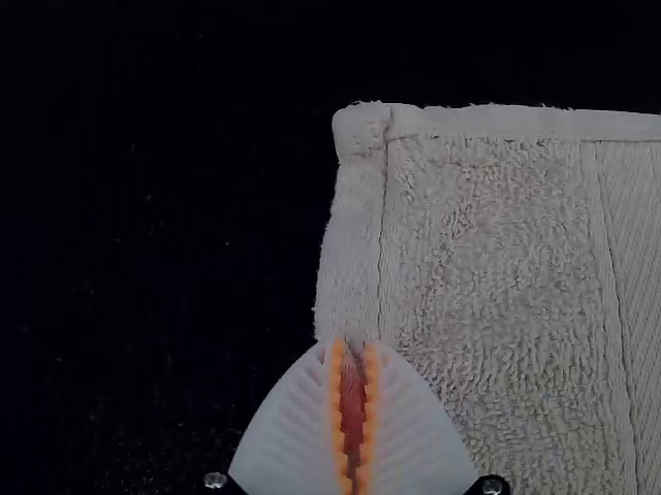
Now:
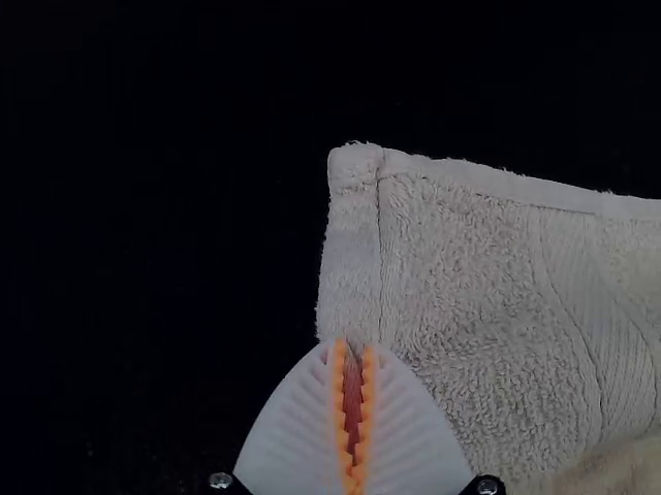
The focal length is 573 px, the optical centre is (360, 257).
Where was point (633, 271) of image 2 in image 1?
out of view
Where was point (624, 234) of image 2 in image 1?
out of view
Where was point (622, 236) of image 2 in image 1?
out of view
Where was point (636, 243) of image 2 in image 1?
out of view
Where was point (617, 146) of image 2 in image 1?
out of view
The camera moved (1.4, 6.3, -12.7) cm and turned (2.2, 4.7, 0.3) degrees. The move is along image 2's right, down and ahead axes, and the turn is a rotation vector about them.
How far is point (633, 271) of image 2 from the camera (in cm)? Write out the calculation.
In image 1: out of view, so can't triangulate
Estimated depth ≈ 16.0 cm
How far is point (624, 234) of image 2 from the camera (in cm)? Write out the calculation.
In image 1: out of view, so can't triangulate
Estimated depth ≈ 16.3 cm
